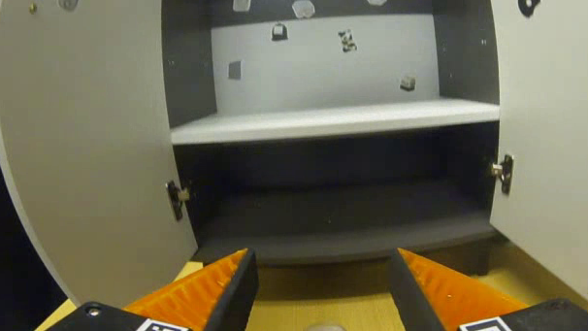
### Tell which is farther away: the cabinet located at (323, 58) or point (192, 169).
The cabinet located at (323, 58).

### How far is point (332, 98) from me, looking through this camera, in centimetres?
62.6 centimetres.

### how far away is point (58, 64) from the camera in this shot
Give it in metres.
0.185 metres.

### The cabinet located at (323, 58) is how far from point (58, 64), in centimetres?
51.3 centimetres.

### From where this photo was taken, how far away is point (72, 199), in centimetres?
21.0 centimetres.

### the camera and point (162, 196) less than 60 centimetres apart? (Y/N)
Y.

